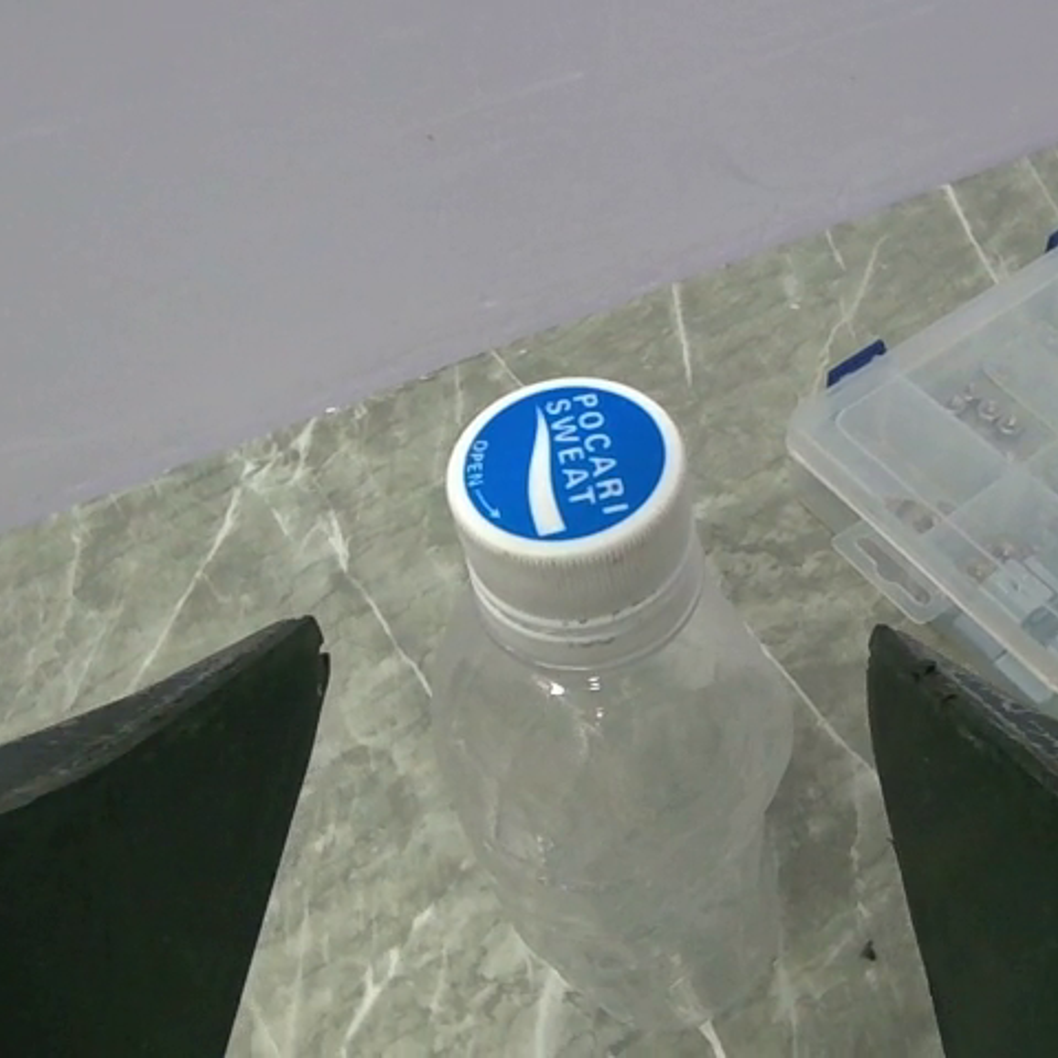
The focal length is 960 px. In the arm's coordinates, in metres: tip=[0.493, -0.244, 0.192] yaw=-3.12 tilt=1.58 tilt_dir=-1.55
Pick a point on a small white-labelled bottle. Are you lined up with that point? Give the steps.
Small white-labelled bottle: pixel (611, 693)
Spot straight below the gripper: (593, 646)
Error right in the image ≈ 0.004 m
Error up in the image ≈ -0.015 m
Image right, in the arm's axes = (cos(yaw), sin(yaw)) = (cos(-3.12), sin(-3.12)) = (-1.000, -0.022)
Image up, in the arm's axes = (-sin(yaw), cos(yaw)) = (0.022, -1.000)
Move = error right × image right + error up × image up = 0.004 × (-1.000, -0.022) + (-0.015) × (0.022, -1.000) = (-0.004, 0.015) m
Target = tip + move = (0.493, -0.244) + (-0.004, 0.015) = (0.489, -0.229) m
Length of the move = √((-0.004)² + 0.015²) = 0.016 m
Lined up (within 0.02 m)? 0.016 < 0.02, so yes
